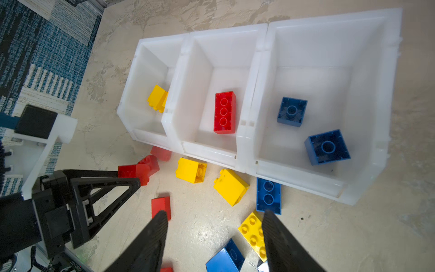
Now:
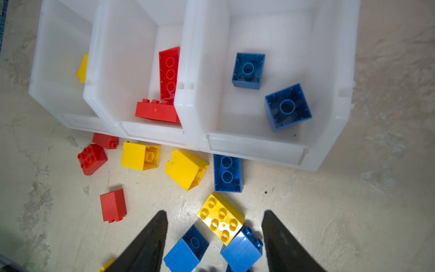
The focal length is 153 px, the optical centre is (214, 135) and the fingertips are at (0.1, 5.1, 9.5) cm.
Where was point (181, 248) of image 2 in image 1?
[223, 257]
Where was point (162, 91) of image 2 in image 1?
[215, 124]
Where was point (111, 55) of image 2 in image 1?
[184, 92]
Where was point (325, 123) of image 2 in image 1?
[364, 166]
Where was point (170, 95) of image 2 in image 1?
[222, 128]
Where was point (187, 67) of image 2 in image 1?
[249, 109]
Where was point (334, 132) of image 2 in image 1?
[372, 174]
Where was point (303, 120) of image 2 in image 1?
[342, 159]
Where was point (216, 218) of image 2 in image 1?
[256, 234]
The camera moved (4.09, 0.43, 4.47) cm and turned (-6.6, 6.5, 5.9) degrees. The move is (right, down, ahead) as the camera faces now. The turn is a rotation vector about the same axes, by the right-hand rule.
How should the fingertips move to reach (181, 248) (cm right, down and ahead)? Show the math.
Same point in image 1: (223, 257)
Lens distortion: small
Corrected for the turn = (223, 257) rotated by (6.6, -6.5, -5.9) degrees = (216, 230)
Disparity in x = 216 − 181 = 35 px
Pixels from centre = 216 − 214 = 2 px
Depth = (focal length × move right − pixels from centre × move ahead) / disparity = (153 × 4.09 − 2 × 4.47) / 35 = (625.77 − 8.94) / 35 = 616.83 / 35 = 17.6 cm
Right of the camera ≈ -3.8 cm
Down from the camera ≈ 12.2 cm
From the fingertips = (right, down, depth) − fingertips = (-3.8, 12.2, 17.6) − (0.1, 5.1, 9.5) = (-3.9, 7.1, 8.1) cm
Between the fingers? no
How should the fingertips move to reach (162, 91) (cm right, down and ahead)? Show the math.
Same point in image 1: (215, 124)
Lens distortion: small
Corrected for the turn = (215, 124) rotated by (6.6, -6.5, -5.9) degrees = (195, 107)
Disparity in x = 195 − 162 = 33 px
Pixels from centre = 195 − 214 = -19 px
Depth = (focal length × move right − pixels from centre × move ahead) / disparity = (153 × 4.09 − (-19) × 4.47) / 33 = (625.77 − (-84.93)) / 33 = 710.7 / 33 = 21.5 cm
Right of the camera ≈ -7.4 cm
Down from the camera ≈ -5.7 cm
From the fingertips = (right, down, depth) − fingertips = (-7.4, -5.7, 21.5) − (0.1, 5.1, 9.5) = (-7.5, -10.8, 12.0) cm
Between the fingers? no
